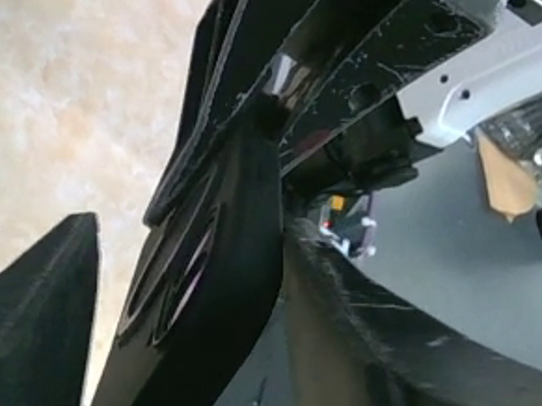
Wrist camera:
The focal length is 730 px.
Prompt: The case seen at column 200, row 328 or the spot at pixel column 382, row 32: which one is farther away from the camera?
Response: the spot at pixel column 382, row 32

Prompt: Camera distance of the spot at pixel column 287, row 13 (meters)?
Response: 0.190 meters

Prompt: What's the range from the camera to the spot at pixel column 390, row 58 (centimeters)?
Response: 19.3 centimeters

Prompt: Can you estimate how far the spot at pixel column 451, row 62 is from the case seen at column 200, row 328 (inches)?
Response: 17.9 inches

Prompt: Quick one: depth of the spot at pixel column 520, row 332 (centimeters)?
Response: 87.1 centimeters

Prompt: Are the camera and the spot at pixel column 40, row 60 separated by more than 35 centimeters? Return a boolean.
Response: true

